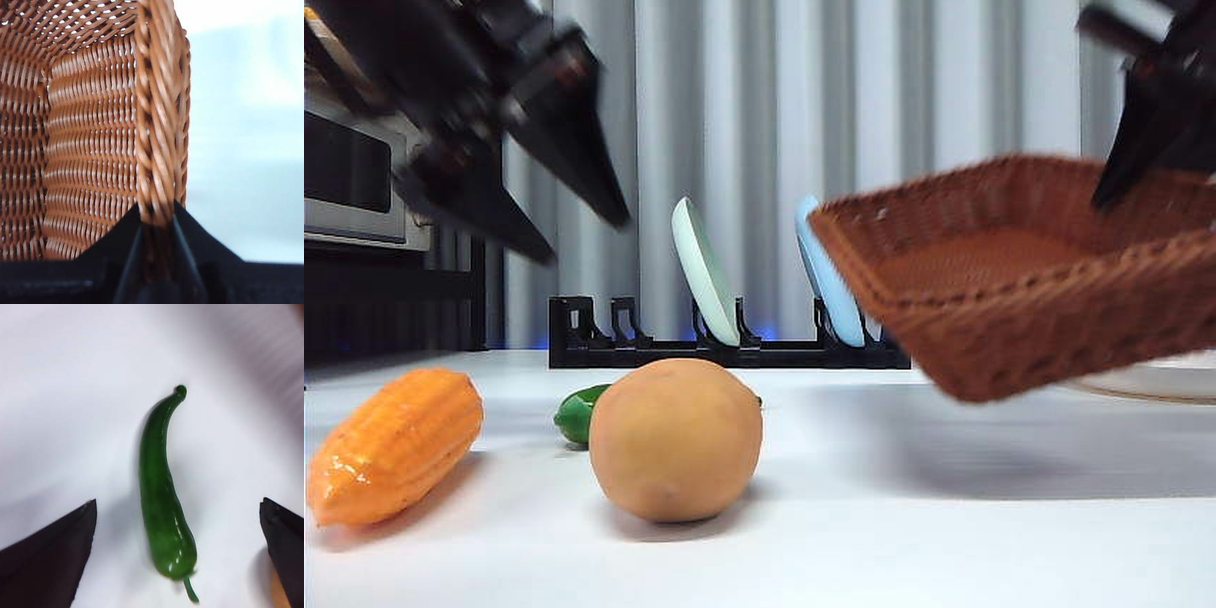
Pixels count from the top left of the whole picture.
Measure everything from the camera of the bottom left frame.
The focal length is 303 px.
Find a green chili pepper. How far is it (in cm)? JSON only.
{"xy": [161, 501], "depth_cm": 21.9}
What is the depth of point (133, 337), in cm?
29.6
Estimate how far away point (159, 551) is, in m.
0.207
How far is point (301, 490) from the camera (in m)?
0.283
